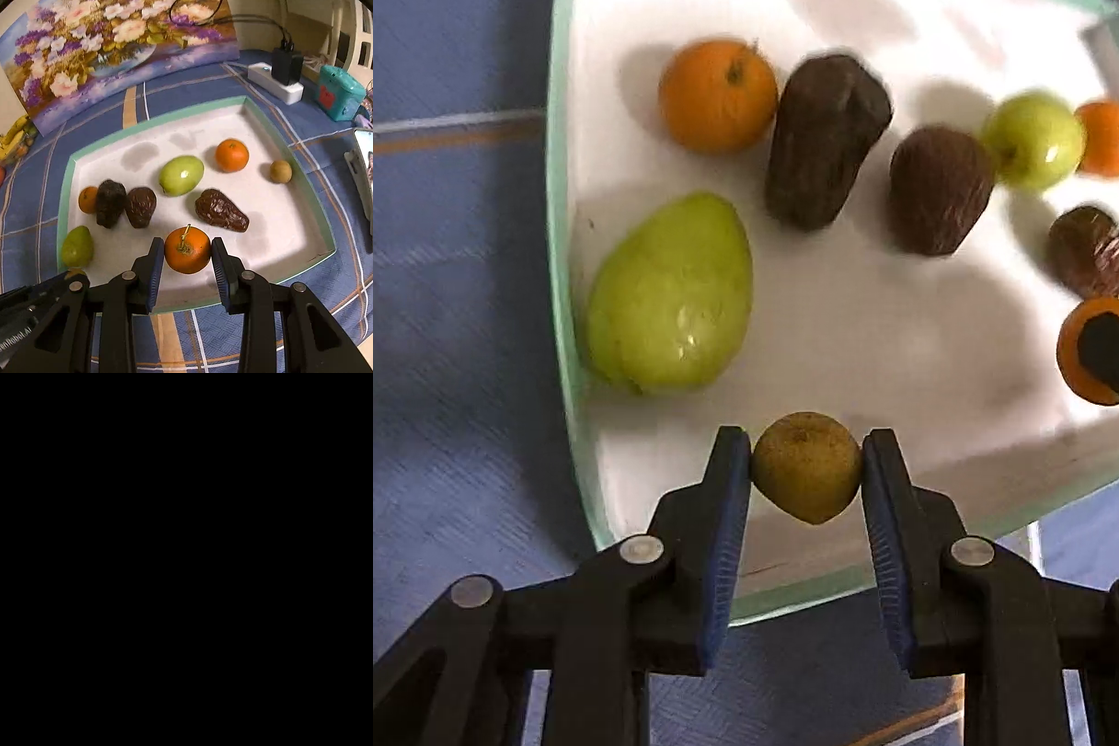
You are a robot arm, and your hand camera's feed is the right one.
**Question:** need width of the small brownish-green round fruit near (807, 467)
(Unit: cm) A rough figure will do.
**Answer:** roughly 2 centimeters

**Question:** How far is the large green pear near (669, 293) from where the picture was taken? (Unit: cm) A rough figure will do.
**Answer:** 12 centimeters.

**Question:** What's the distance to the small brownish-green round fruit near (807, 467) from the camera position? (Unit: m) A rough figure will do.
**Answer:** I'd estimate 0.10 meters.

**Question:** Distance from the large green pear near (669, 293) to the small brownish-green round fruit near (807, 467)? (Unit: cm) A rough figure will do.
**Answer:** Best guess: 5 centimeters.

